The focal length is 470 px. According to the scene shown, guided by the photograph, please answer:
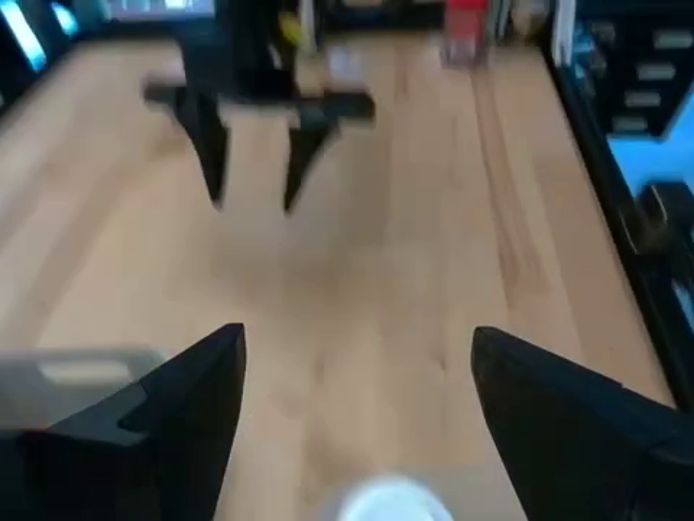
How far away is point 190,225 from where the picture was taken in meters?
0.449

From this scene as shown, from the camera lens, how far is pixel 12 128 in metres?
0.588

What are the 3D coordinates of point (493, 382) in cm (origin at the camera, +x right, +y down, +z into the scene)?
(3.0, 2.5, 9.8)

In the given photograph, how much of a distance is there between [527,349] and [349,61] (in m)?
0.626

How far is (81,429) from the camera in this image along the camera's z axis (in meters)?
0.057

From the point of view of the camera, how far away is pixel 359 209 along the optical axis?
452 mm

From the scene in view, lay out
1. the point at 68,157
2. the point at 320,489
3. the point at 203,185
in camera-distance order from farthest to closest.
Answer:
1. the point at 68,157
2. the point at 203,185
3. the point at 320,489

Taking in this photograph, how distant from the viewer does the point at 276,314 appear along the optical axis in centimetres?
37.5

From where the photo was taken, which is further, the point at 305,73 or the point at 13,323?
the point at 305,73

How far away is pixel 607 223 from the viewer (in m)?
0.430

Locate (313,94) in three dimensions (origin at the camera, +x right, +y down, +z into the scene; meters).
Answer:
(-0.025, -0.121, 0.342)

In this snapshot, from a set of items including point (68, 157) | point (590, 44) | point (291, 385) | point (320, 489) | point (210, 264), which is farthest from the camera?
point (590, 44)

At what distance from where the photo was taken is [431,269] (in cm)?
40.0

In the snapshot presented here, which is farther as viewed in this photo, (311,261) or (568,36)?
(568,36)

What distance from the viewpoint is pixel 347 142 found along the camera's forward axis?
52.4cm

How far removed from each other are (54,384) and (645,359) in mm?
399

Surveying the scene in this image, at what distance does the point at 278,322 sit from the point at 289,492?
128 mm

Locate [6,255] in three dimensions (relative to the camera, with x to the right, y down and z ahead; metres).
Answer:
(-0.338, -0.005, 0.434)

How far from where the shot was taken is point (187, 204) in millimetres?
469

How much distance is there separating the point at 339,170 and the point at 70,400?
0.324m

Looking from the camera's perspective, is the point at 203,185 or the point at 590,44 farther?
the point at 590,44

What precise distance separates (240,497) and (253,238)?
22.6cm

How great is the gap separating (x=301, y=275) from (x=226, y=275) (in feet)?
0.219
